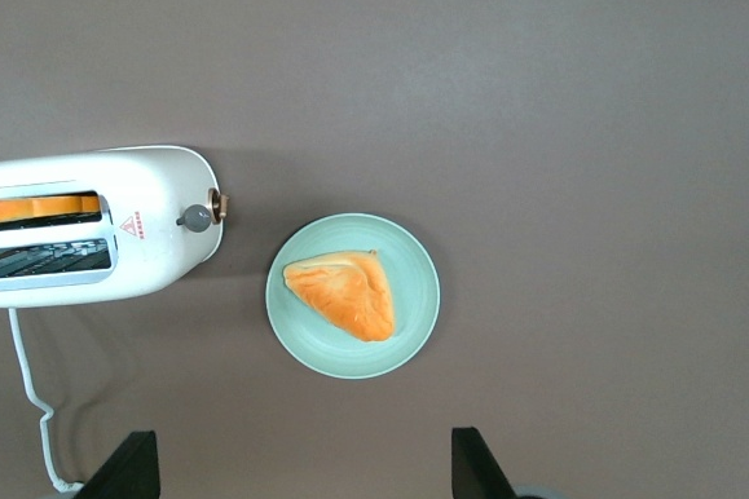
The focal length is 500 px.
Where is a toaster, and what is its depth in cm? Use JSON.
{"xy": [155, 226], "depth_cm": 41.8}
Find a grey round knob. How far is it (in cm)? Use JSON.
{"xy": [195, 217], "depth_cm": 43.3}
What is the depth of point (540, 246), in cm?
57.7
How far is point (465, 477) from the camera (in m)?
0.123
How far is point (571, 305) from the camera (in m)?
0.592
